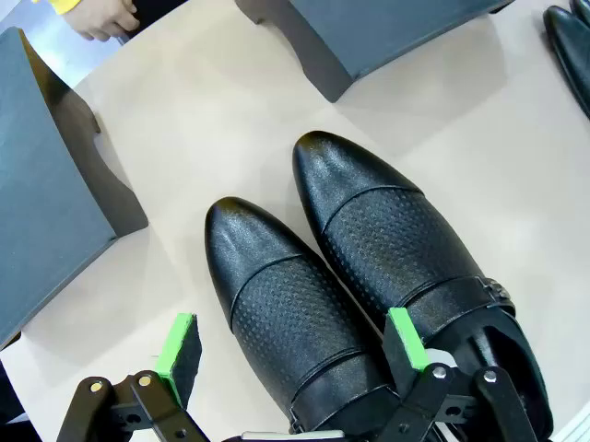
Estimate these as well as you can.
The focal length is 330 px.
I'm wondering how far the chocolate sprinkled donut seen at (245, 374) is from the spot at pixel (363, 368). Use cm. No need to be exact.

No chocolate sprinkled donut in view

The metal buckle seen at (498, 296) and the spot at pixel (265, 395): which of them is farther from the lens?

The spot at pixel (265, 395)

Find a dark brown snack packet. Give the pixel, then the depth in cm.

Not in the image

